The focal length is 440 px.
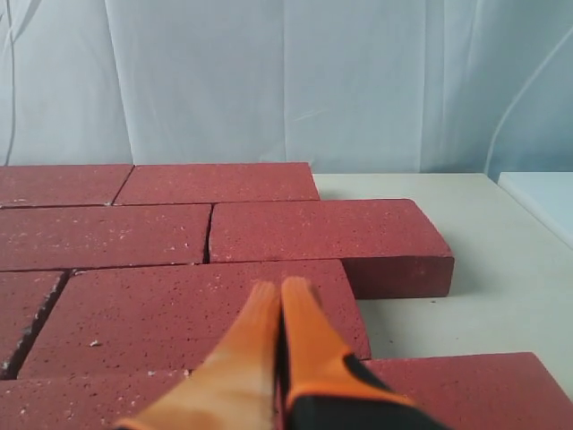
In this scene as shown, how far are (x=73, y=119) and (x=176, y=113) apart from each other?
0.516 feet

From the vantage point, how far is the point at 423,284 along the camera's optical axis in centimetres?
43.6

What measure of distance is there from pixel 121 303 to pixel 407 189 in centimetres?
45.7

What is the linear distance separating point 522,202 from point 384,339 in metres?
0.369

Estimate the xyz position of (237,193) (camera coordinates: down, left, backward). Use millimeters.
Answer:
(-3, 57, -531)

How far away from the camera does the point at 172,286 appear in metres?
0.374

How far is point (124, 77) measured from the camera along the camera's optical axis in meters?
0.654

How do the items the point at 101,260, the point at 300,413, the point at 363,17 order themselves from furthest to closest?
the point at 363,17 > the point at 101,260 > the point at 300,413

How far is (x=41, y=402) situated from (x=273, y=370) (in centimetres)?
25.8

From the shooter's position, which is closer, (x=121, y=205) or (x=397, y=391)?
(x=397, y=391)

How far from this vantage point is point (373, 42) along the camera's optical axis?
63.8cm

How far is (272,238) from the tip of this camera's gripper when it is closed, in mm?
321

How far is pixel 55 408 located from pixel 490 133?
67.9 centimetres

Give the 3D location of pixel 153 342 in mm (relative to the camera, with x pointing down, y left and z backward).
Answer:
(105, 94, -318)

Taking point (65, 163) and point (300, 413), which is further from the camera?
point (65, 163)

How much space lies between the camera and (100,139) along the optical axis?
2.275 ft

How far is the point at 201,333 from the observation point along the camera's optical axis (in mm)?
326

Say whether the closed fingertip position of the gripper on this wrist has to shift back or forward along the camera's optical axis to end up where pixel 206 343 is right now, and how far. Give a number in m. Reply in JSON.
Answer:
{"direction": "forward", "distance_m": 0.198}

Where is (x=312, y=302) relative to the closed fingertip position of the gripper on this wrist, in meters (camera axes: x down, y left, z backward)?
(-0.007, -0.007, 0.017)

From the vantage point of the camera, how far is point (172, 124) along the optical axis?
68.4cm

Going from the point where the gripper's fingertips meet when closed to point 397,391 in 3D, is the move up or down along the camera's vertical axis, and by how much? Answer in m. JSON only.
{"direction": "down", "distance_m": 0.090}

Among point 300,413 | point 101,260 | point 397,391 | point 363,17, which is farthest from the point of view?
point 363,17

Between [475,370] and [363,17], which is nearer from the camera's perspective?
[475,370]

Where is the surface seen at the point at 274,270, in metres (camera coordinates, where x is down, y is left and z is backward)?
(0.067, 0.009, -0.394)

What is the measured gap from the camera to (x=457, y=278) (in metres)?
0.475

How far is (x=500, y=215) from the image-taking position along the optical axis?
1.972 feet

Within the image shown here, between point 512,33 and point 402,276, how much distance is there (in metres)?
0.431
